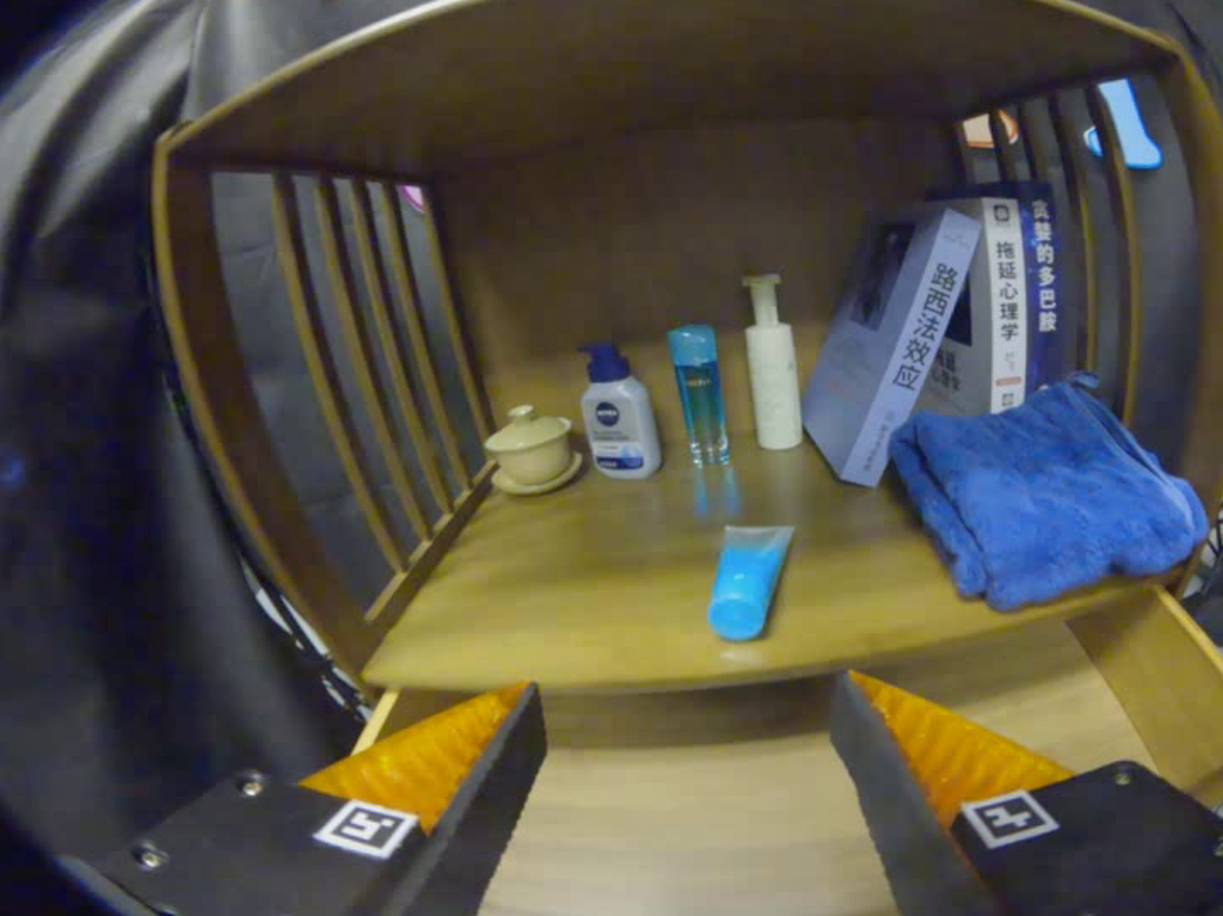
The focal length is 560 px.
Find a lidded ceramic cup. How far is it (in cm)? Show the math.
Location: (532, 450)
Opposite edges: (490, 462), (575, 437)
Span in the image = sqrt((575 - 490)**2 + (462 - 437)**2) = 89 px
Actual span ~ 8.4 cm
Distance = focal length * actual span / span in the image = 560 * 8.4 / 89 = 52.9 cm
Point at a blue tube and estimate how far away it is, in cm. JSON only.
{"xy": [748, 583], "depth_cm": 28.9}
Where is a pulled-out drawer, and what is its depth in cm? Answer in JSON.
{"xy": [680, 848], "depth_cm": 27.5}
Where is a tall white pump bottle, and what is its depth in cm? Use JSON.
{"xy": [774, 363], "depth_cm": 49.9}
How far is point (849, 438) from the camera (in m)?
0.431
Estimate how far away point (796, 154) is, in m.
0.454
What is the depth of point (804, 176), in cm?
46.6
